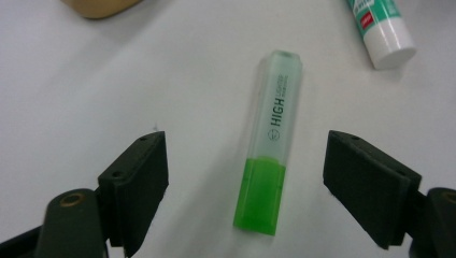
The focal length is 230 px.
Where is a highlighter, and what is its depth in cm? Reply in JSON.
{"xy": [269, 156], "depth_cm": 13.6}
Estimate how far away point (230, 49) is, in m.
0.179
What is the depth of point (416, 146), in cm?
15.5
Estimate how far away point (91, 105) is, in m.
0.161
